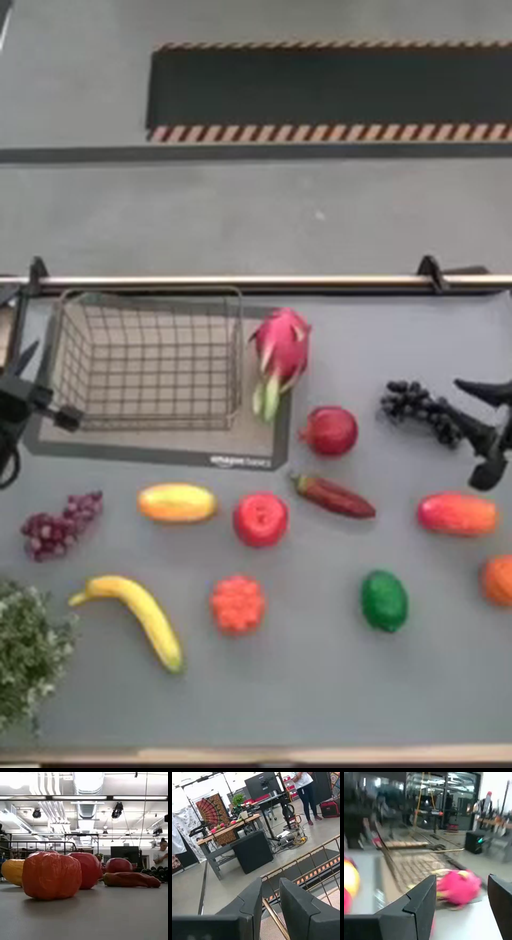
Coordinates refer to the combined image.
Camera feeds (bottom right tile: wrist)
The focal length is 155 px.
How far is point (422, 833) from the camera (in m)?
4.63
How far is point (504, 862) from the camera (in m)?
3.39
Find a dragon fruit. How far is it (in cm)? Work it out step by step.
Pixel: (459, 887)
Endpoints: (439, 878), (478, 894)
Apparent span = √((478 - 439)² + (894 - 878)²) = 42 px
Actual span ≈ 10.7 cm
Distance from the camera = focal length · actual span / apparent span = 155 · 10.7 / 42 = 39.5 cm
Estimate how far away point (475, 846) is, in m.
3.65
